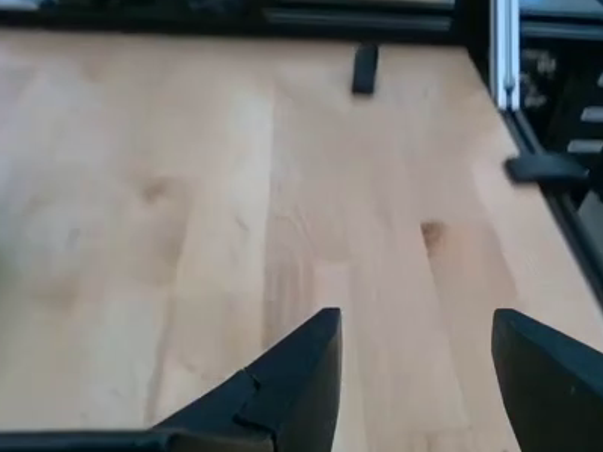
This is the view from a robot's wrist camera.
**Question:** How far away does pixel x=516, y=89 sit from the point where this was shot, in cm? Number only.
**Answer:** 40.2

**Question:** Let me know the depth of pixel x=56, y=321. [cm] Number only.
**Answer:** 25.4

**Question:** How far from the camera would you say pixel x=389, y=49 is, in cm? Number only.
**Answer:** 47.1

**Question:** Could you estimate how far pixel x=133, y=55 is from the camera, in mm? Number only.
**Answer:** 450

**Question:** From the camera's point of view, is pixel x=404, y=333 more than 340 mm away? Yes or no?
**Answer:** no

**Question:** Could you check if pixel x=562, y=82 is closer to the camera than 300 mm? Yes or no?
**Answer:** no

